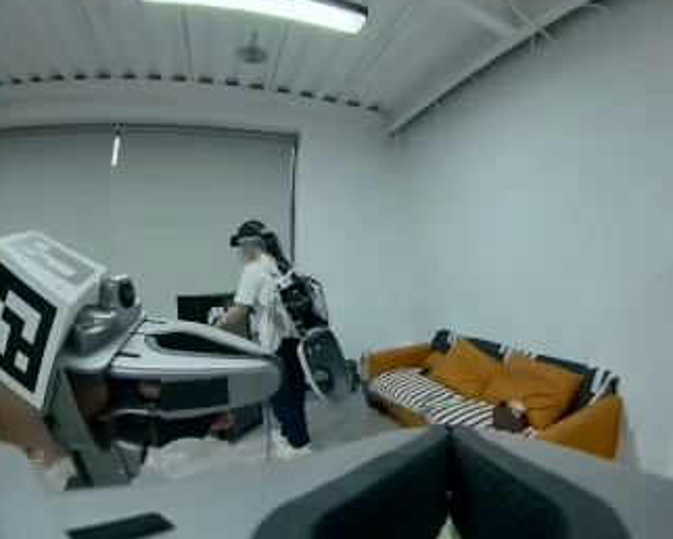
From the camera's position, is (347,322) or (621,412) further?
(347,322)

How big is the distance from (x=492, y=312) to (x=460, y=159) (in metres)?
1.318

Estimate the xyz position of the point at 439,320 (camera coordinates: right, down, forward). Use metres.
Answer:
(0.924, 0.477, 2.765)

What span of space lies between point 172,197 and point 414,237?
2473 mm

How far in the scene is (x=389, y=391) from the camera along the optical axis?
87.93 inches

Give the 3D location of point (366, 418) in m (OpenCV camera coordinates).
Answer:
(0.199, 1.242, 2.523)

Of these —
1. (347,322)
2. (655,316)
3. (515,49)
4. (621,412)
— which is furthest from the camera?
(347,322)

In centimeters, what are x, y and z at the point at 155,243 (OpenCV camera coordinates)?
(-178.9, -24.9, 316.0)

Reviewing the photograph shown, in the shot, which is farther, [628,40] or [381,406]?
[381,406]

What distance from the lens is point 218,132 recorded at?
3.283m

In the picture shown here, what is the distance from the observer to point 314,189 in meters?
3.351

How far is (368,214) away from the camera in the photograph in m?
3.461

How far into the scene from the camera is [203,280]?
3.258m

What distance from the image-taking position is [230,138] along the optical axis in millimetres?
3328

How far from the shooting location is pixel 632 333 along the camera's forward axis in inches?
42.50

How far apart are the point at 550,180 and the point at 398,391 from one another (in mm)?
1774

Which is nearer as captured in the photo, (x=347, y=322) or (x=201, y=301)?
(x=201, y=301)

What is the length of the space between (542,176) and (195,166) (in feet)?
10.438

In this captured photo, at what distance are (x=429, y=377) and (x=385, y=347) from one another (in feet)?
3.866

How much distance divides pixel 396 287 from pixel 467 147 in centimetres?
171.6

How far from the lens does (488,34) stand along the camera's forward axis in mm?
1801

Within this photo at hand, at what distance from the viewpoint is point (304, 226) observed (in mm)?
3323

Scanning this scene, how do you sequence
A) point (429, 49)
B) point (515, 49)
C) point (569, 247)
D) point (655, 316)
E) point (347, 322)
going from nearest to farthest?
point (655, 316) → point (569, 247) → point (515, 49) → point (429, 49) → point (347, 322)
